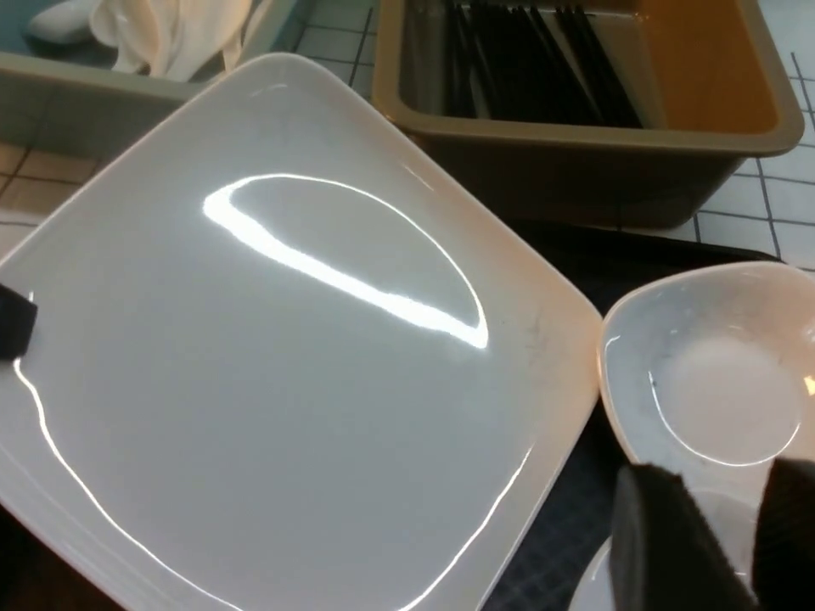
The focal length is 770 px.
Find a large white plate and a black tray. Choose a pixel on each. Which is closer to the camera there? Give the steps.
Large white plate: at (273, 431), depth ≈ 29.7 cm
Black tray: at (609, 261), depth ≈ 46.2 cm
Depths: 29.7 < 46.2
Closer: large white plate
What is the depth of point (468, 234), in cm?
35.3
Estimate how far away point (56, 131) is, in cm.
47.4
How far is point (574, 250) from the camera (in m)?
0.465
